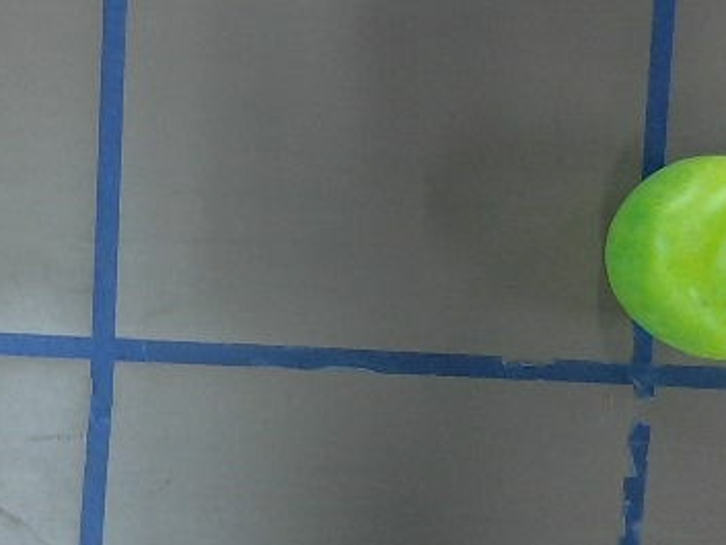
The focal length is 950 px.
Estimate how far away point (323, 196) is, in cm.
41.7
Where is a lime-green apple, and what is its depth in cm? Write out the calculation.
Position in the image: (722, 249)
Edges: (721, 157), (721, 358)
Size in the image = 358 - 157 = 201 px
Physical size ≈ 7.8 cm
Depth = focal length · physical size / size in the image = 950 · 7.8 / 201 = 36.9 cm
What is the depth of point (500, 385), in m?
0.424
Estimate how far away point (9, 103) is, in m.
0.410
